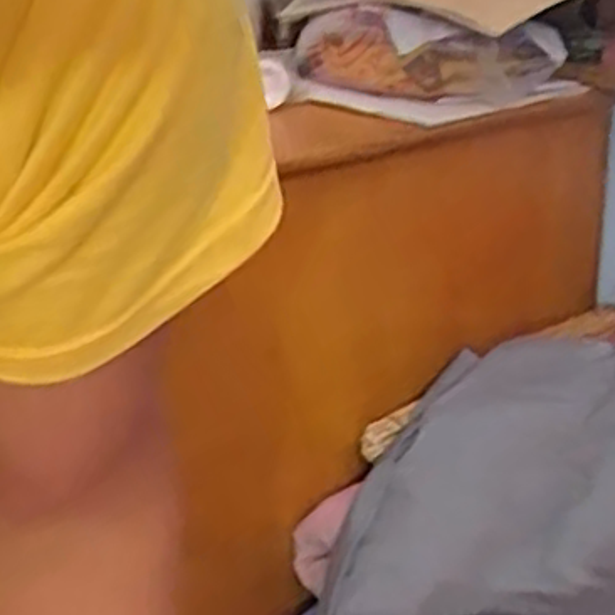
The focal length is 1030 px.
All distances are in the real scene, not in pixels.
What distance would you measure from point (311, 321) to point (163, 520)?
348mm

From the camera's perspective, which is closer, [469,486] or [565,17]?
[469,486]

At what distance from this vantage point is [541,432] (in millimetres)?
680

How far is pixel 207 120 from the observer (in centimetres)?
25.5

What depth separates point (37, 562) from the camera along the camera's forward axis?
15.01 inches

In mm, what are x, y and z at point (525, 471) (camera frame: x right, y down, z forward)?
(139, 104, 660)

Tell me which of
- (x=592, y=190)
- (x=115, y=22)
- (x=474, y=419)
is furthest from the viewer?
(x=592, y=190)

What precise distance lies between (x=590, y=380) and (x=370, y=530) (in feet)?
0.609

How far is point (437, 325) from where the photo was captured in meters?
0.772

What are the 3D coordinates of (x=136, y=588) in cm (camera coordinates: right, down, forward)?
(-6.0, 9.9, 38.5)

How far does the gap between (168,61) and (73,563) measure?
21.3cm

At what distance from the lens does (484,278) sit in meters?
0.798

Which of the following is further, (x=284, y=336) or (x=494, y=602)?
(x=284, y=336)

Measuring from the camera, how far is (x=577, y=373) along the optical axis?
0.716m

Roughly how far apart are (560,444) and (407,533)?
11.4 centimetres

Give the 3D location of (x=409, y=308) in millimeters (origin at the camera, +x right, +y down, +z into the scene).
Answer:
(75, 1, 756)

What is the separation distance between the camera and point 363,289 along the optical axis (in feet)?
2.403

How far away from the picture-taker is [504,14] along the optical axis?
876mm

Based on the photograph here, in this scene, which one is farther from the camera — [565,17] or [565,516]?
[565,17]

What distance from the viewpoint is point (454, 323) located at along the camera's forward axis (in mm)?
782

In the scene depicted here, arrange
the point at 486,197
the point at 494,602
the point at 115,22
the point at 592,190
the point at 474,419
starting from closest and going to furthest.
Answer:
the point at 115,22 → the point at 494,602 → the point at 474,419 → the point at 486,197 → the point at 592,190

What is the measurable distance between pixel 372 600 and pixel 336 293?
0.686ft

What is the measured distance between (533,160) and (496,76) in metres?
0.124
